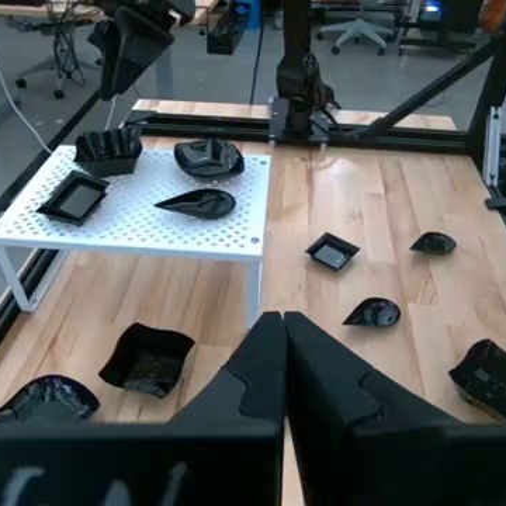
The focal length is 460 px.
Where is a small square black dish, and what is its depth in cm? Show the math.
Pixel: (332, 252)
Edges: (313, 242), (347, 259)
Size in the image = √((347 - 313)² + (259 - 242)²) = 38 px
Physical size ≈ 5.8 cm
Depth = focal length × physical size / size in the image = 460 × 5.8 / 38 = 70.2 cm
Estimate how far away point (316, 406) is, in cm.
7.4
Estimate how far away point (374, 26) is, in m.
3.737
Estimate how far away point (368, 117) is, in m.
1.033
